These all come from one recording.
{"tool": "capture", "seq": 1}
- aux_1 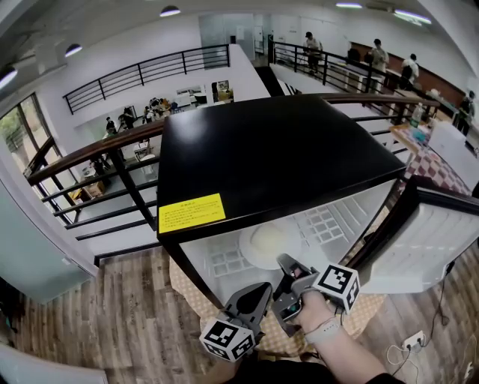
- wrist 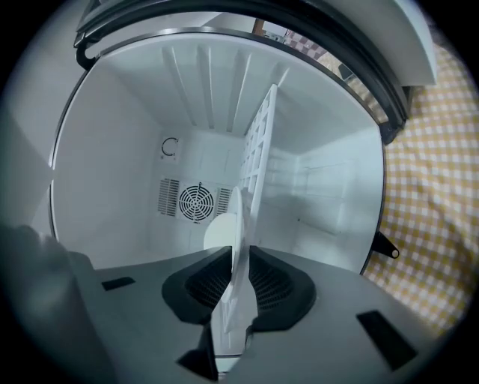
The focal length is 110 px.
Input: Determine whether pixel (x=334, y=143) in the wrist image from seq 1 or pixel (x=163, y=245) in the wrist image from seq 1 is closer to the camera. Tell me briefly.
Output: pixel (x=334, y=143) in the wrist image from seq 1
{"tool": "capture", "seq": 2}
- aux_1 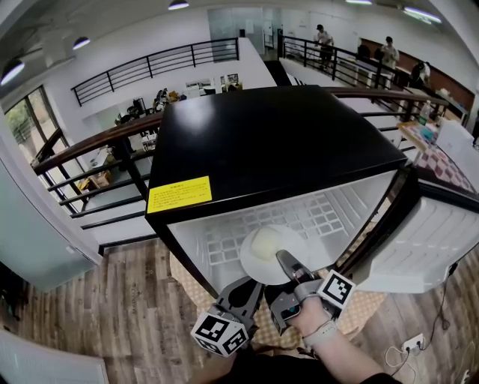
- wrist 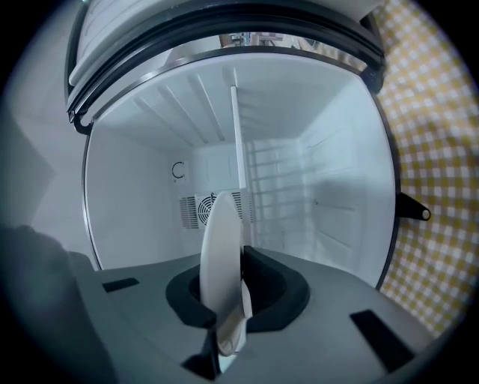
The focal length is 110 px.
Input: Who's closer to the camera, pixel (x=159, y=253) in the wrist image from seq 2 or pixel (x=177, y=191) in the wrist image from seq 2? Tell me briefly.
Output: Pixel (x=159, y=253) in the wrist image from seq 2, I think.
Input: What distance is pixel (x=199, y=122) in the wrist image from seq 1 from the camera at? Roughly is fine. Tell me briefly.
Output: 21 centimetres, roughly.
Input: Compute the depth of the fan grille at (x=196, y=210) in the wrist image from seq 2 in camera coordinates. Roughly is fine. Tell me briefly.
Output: Roughly 29 centimetres from the viewpoint.
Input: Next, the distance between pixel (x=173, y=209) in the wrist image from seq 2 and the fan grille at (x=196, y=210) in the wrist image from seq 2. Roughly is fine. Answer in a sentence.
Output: They're about 7 centimetres apart.
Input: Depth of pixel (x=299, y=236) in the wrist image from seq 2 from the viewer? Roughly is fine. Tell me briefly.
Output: Estimated at 27 centimetres.
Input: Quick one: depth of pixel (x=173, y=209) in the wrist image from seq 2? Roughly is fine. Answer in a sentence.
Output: It's roughly 29 centimetres from the lens.
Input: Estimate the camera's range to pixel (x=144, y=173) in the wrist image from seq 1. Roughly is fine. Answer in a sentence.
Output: It's roughly 21 centimetres from the lens.
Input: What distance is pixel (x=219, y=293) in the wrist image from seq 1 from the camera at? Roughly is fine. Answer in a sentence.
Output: Pixel (x=219, y=293) in the wrist image from seq 1 sits about 8 centimetres away.
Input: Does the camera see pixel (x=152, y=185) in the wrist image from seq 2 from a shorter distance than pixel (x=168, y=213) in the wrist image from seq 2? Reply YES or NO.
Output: YES.
